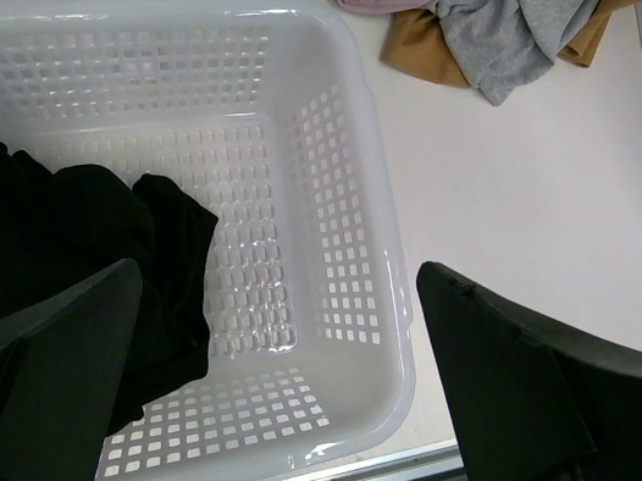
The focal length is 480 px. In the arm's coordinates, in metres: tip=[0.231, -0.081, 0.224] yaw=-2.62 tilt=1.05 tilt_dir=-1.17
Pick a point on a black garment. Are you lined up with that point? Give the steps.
Black garment: at (6, 228)
Where the gripper would land if lowered vertically: (227, 282)
Gap right in the picture ≈ -0.124 m
Gap up in the picture ≈ 0.024 m
Picture right, in the arm's axes = (cos(yaw), sin(yaw)) = (cos(-2.62), sin(-2.62)) = (-0.867, -0.498)
Picture up, in the arm's axes = (-sin(yaw), cos(yaw)) = (0.498, -0.867)
Move = gap right × picture right + gap up × picture up = -0.124 × (-0.867, -0.498) + 0.024 × (0.498, -0.867) = (0.119, 0.041) m
New position = tip + move = (0.231, -0.081) + (0.119, 0.041) = (0.350, -0.040) m
Distance to move = √(0.119² + 0.041²) = 0.126 m
Lined up (within 0.02 m)? 0.126 ≥ 0.02, so no
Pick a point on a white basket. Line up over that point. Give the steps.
White basket: at (372, 216)
Where the gripper would land if lowered vertically: (227, 282)
Gap right in the picture ≈ 0.076 m
Gap up in the picture ≈ 0.038 m
Picture right, in the arm's axes = (cos(yaw), sin(yaw)) = (cos(-2.62), sin(-2.62)) = (-0.867, -0.498)
Picture up, in the arm's axes = (-sin(yaw), cos(yaw)) = (0.498, -0.867)
Move = gap right × picture right + gap up × picture up = 0.076 × (-0.867, -0.498) + 0.038 × (0.498, -0.867) = (-0.047, -0.071) m
New position = tip + move = (0.231, -0.081) + (-0.047, -0.071) = (0.184, -0.152) m
Distance to move = √((-0.047)² + (-0.071)²) = 0.085 m
Lined up already (within 0.02 m)? 0.085 ≥ 0.02, so no
